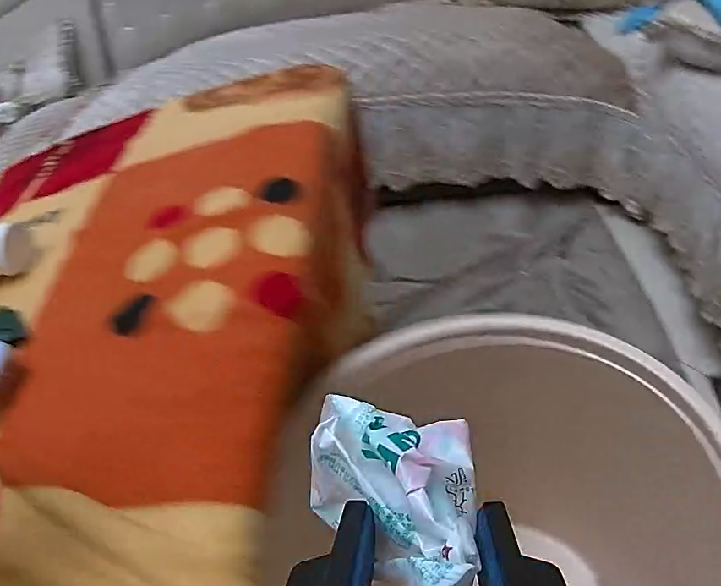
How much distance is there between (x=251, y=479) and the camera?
180 mm

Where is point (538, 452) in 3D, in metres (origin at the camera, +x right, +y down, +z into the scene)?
(0.125, 0.111, 0.341)

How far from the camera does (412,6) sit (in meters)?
1.262

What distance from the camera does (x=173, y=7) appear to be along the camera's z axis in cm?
142.0

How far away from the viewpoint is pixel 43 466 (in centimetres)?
19.3

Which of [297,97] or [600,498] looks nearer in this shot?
[600,498]

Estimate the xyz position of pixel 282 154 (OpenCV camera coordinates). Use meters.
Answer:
(-0.057, -0.102, 0.370)

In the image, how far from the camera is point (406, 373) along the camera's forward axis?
0.997ft

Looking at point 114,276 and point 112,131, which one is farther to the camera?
point 112,131

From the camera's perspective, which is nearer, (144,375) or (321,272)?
(144,375)

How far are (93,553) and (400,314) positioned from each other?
80.3 cm

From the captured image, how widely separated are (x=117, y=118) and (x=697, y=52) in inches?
47.54

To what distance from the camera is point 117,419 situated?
0.673 feet

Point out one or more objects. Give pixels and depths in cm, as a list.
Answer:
- blanket (174, 397): 20.9 cm
- round beige bin (636, 492): 28.3 cm
- crumpled wrapper (402, 490): 11.3 cm

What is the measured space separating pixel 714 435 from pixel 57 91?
6.432 feet

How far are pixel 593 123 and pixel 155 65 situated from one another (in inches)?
45.76

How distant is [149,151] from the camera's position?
45.2 centimetres

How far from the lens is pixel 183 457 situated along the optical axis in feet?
0.607
